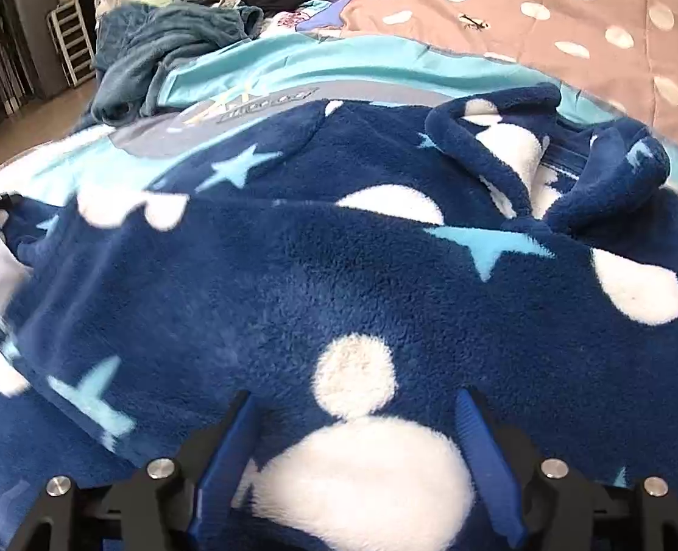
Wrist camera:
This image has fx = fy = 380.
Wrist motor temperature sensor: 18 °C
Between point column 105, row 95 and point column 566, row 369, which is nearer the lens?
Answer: Point column 566, row 369
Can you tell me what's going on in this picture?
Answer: A gripper with two blue-lined fingers is held over a plush, collared garment laid on top of other fabrics, with a bunched-up cloth and a spotted cover further back.
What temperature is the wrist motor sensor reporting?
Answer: The wrist motor sensor is reporting 18 °C.
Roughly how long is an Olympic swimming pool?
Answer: 50 metres
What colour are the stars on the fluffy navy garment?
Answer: Light blue
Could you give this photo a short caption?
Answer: A fuzzy patterned garment lies spread out in front of a two-fingered gripper.
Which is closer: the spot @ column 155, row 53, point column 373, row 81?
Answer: Point column 373, row 81
